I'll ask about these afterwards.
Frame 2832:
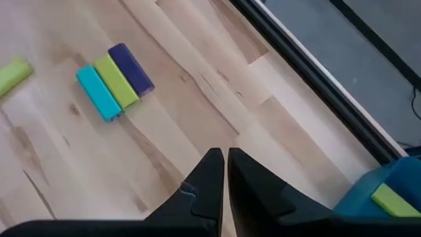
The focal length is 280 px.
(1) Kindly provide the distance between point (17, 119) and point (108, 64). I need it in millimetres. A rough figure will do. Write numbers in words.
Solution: one hundred twenty-seven millimetres
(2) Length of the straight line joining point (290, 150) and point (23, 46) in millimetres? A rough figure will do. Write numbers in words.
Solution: three hundred eighty-one millimetres
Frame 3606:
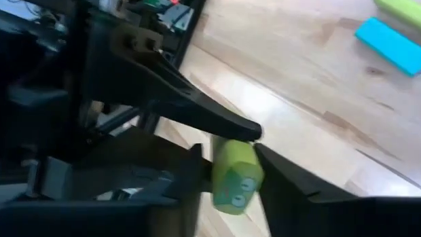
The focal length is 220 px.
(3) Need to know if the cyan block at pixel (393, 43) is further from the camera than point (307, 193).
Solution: yes
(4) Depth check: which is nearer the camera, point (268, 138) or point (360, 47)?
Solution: point (360, 47)
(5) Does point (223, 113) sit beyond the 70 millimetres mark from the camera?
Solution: yes
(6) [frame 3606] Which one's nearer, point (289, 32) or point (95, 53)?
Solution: point (95, 53)
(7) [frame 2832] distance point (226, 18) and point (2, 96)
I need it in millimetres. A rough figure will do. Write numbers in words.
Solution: three hundred twenty-one millimetres
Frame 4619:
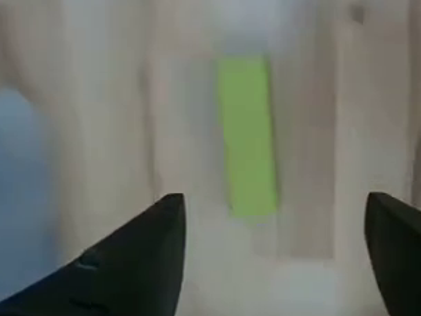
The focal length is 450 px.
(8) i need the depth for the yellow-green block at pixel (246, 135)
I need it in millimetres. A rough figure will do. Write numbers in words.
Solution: two hundred sixteen millimetres
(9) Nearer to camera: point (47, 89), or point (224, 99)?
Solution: point (224, 99)
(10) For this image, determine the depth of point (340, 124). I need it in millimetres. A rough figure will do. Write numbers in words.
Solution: two hundred seventeen millimetres
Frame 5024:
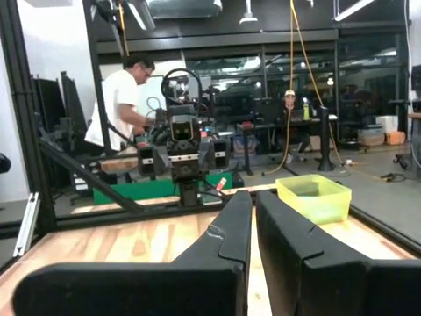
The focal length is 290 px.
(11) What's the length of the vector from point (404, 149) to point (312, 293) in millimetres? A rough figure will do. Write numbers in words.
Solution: four thousand nine hundred eighty-eight millimetres
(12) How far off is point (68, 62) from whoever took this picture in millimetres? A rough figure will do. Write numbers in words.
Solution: three thousand five hundred seventy-eight millimetres
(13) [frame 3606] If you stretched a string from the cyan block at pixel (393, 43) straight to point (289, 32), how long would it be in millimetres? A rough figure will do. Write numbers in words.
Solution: one hundred thirty-five millimetres
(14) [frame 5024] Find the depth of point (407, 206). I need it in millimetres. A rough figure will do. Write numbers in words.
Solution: two thousand six hundred twenty-one millimetres
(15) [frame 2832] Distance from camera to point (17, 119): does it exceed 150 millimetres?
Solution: yes
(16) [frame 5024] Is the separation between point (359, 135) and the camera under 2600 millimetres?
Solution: no
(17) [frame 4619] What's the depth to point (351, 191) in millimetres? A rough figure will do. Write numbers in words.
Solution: two hundred twenty-five millimetres
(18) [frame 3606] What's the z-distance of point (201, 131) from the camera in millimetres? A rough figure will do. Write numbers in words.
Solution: four hundred fifty millimetres
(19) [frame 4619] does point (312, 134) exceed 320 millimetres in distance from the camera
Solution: no
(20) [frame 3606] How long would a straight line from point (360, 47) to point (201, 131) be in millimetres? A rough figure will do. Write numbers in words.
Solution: two hundred ninety-six millimetres
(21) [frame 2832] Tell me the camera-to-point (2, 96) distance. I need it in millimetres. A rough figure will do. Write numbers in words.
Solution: three hundred forty-two millimetres
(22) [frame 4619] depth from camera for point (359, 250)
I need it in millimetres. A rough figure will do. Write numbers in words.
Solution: two hundred thirty-two millimetres
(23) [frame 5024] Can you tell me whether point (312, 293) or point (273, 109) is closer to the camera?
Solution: point (312, 293)
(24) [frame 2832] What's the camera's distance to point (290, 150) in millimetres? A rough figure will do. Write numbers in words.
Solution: three hundred seventy-three millimetres
